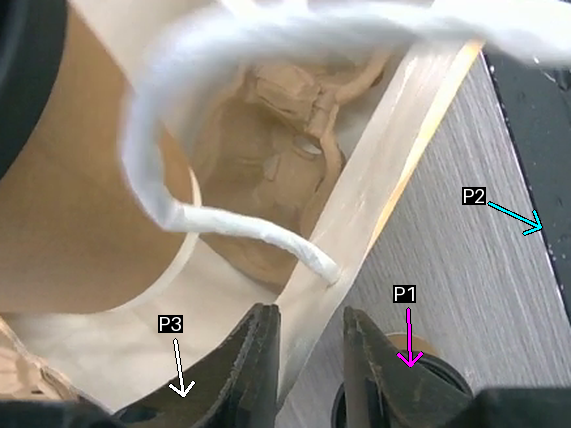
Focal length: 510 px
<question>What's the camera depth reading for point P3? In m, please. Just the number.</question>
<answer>0.082</answer>
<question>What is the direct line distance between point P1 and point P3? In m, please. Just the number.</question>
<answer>0.043</answer>
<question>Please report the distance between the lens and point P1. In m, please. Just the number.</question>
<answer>0.096</answer>
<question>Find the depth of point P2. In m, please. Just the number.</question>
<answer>0.364</answer>
